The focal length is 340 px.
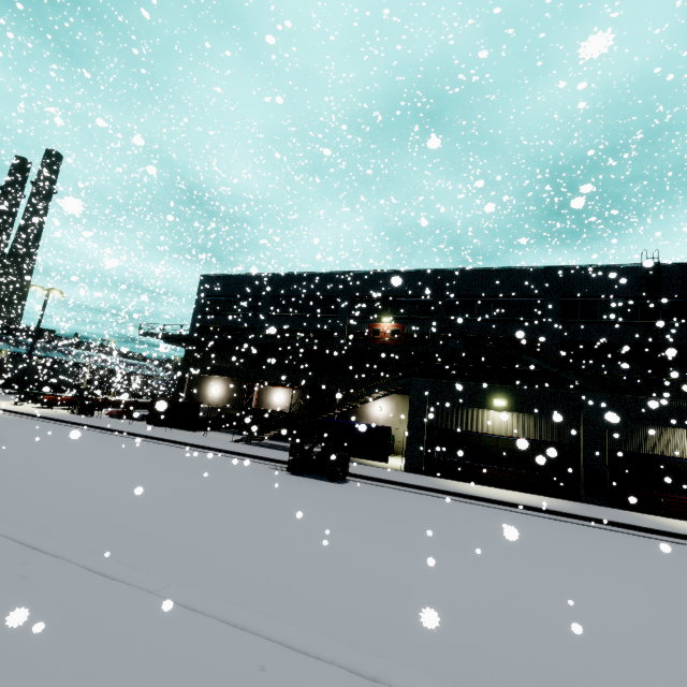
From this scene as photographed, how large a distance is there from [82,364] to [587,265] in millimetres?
78845

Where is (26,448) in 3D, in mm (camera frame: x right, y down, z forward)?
(-12964, 4278, 14039)

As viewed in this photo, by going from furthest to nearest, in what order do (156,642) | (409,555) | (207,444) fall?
(207,444) → (409,555) → (156,642)

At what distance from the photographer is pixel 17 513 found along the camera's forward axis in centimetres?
748

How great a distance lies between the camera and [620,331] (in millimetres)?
23281

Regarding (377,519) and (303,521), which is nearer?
(303,521)

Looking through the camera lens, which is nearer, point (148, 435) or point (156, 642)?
point (156, 642)

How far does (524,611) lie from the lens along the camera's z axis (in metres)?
5.93

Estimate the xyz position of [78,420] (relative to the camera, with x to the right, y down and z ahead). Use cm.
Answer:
(-1786, 518, 2319)

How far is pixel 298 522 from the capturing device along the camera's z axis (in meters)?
9.08

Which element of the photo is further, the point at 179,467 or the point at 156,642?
the point at 179,467

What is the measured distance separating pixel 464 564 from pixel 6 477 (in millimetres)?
12678

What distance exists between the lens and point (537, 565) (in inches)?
318

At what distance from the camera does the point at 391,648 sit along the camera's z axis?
4566mm

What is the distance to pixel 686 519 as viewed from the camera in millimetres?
14281

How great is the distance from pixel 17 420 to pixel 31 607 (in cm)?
2432

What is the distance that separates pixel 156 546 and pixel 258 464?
1003 centimetres

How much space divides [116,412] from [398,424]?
24825 millimetres

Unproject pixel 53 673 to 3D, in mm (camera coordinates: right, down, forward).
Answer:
(-2741, 3116, 3242)

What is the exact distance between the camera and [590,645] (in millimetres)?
5180

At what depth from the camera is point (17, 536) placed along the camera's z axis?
5.80 m

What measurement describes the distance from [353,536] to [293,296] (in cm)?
2586

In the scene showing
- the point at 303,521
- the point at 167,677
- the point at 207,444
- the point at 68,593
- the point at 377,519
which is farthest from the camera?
the point at 207,444
